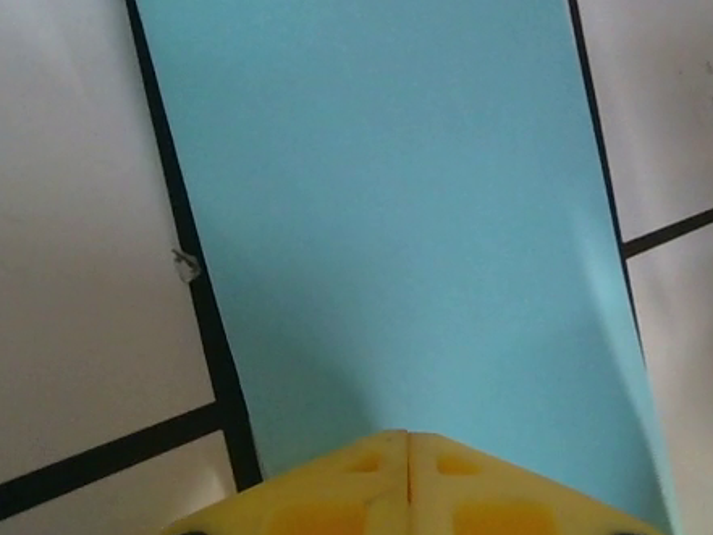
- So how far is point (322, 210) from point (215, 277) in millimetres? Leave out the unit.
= 20
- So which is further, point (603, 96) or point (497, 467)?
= point (603, 96)
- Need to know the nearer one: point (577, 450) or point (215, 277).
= point (215, 277)
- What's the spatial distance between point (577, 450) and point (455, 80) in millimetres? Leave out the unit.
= 81
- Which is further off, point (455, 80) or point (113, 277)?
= point (455, 80)
